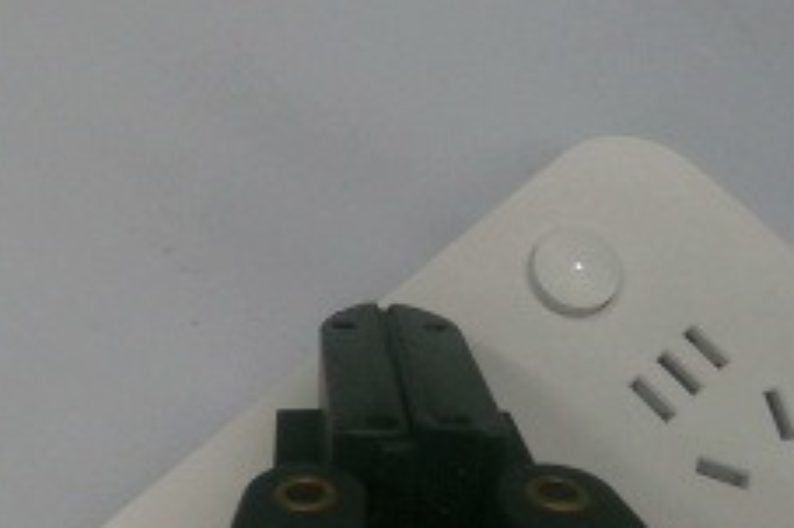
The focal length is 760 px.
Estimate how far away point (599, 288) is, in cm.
11.9
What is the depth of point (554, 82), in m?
0.172
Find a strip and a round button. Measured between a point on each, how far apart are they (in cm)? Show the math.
Strip: at (683, 368), depth ≈ 11.6 cm
Round button: at (578, 270), depth ≈ 12.0 cm
Offset across the image ≈ 2.1 cm
Depth offset = 12.0 − 11.6 = 0.4 cm
Total distance = √(offset across the image² + depth offset²) = √(2.1² + 0.4²) = 2.1 cm
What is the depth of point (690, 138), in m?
0.168
